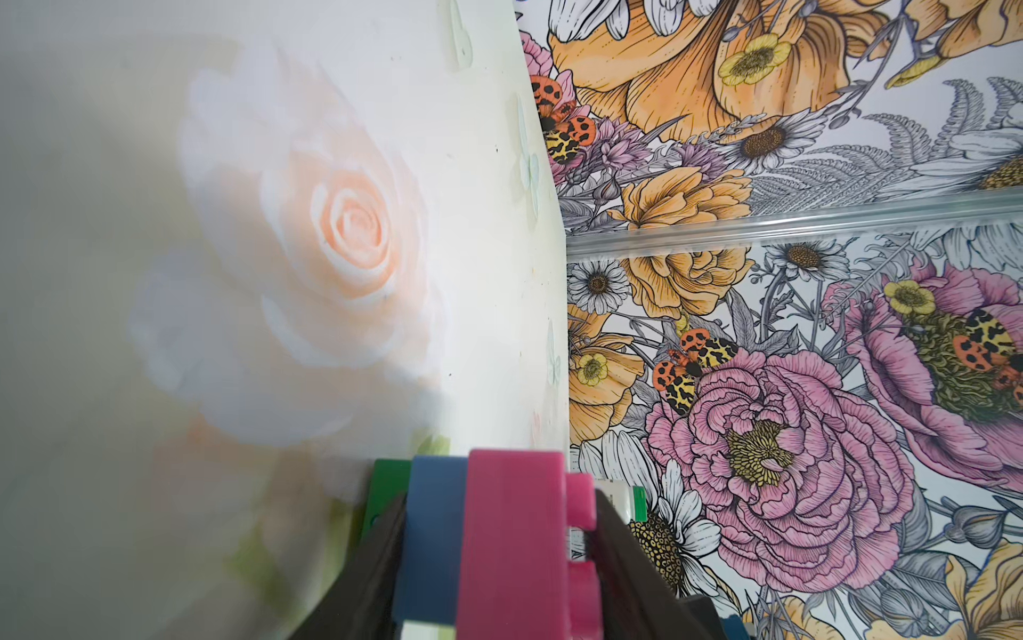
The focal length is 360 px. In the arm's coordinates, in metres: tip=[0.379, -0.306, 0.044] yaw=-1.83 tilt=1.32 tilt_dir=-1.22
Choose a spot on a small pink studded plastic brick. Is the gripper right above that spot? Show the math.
Small pink studded plastic brick: at (524, 596)
Where the gripper would land: (372, 495)
Gap right in the image ~ -0.033 m (measured in the arm's xy plane; from this camera angle, the point appears right of the landing spot)
Gap up in the image ~ 0.001 m
Image right, in the arm's axes = (cos(yaw), sin(yaw)) = (cos(-1.83), sin(-1.83)) = (-0.256, -0.967)
Image up, in the arm's axes = (-sin(yaw), cos(yaw)) = (0.967, -0.256)
Move = gap right * image right + gap up * image up = -0.033 * (-0.256, -0.967) + 0.001 * (0.967, -0.256) = (0.009, 0.032) m
Target = tip + move = (0.379, -0.306) + (0.009, 0.032) = (0.388, -0.274) m
Distance to move = sqrt(0.009**2 + 0.032**2) = 0.033 m
Lined up (within 0.02 m)? 0.033 >= 0.02, so no
